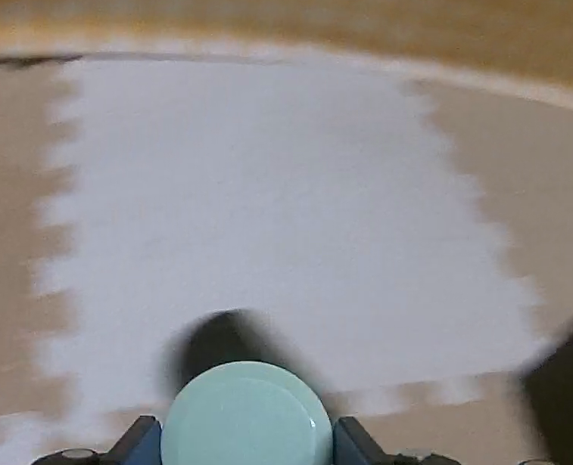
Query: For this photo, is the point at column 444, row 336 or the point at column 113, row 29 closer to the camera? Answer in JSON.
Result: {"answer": "point at column 444, row 336"}
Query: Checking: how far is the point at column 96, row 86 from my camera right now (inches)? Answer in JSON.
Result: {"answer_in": 15.2}
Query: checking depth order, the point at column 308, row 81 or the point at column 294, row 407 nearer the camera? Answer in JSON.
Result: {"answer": "point at column 294, row 407"}
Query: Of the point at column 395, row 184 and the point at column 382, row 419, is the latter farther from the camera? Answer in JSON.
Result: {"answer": false}
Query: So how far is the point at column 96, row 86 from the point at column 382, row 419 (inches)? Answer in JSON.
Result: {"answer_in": 11.7}
